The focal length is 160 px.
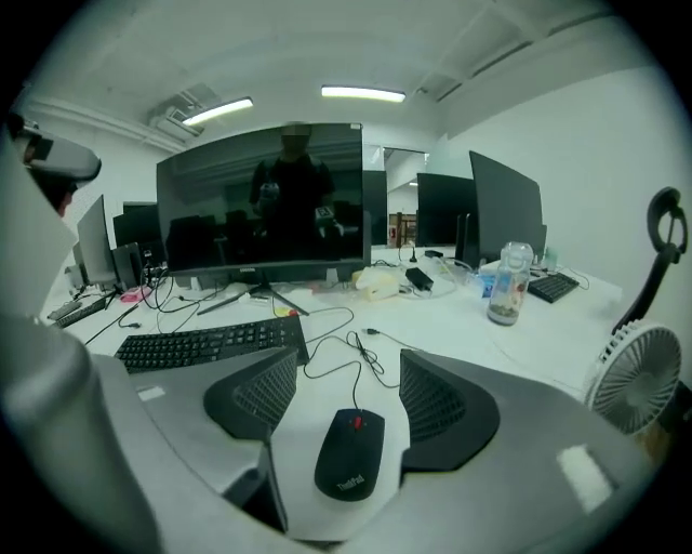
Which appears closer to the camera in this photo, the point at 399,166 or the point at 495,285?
the point at 495,285

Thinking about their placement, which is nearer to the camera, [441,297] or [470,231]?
[441,297]

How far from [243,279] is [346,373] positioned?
0.467 m

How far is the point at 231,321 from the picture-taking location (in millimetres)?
332

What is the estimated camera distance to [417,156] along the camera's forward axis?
258.1 cm

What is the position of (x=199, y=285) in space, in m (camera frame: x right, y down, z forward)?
(-0.570, 0.052, 0.500)

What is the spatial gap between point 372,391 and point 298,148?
1.595 feet

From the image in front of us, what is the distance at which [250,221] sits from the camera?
1.166 feet

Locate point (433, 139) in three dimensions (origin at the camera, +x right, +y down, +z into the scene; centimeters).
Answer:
(163.5, -253.5, 239.0)

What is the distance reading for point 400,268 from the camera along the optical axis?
2.148 ft

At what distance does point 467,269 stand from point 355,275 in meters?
0.516

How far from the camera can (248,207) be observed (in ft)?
1.129

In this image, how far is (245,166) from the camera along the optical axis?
31.2cm

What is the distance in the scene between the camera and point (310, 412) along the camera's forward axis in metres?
0.159

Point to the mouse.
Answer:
[353, 467]

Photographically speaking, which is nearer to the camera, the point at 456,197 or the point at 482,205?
the point at 482,205

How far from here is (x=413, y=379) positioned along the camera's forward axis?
7.5 centimetres

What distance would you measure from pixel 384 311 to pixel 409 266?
34.5 cm
